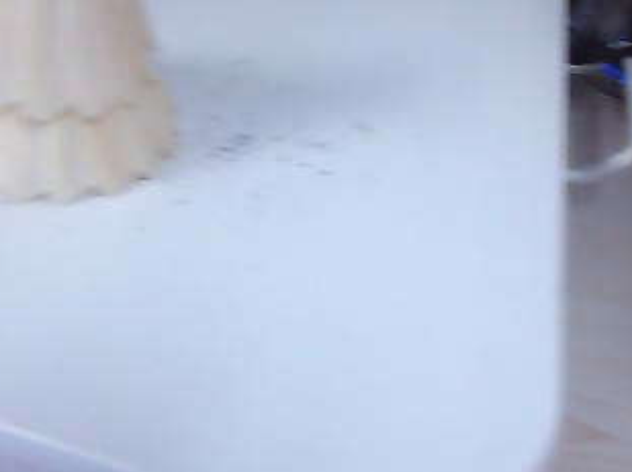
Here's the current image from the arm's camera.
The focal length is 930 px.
Need depth of the spot at column 504, row 415 from the camera. 20.5 centimetres
How far back from the lens is the spot at column 183, row 27? 33.2 centimetres
How far from the camera would you say the spot at column 228, row 291 is? 23.0 centimetres
Find the real distance, not the image one, between the spot at column 430, row 242 and the spot at column 387, row 387. 5.4 centimetres
Measured from the camera, is the spot at column 244, row 391 farther than the spot at column 223, row 262? Yes or no? no
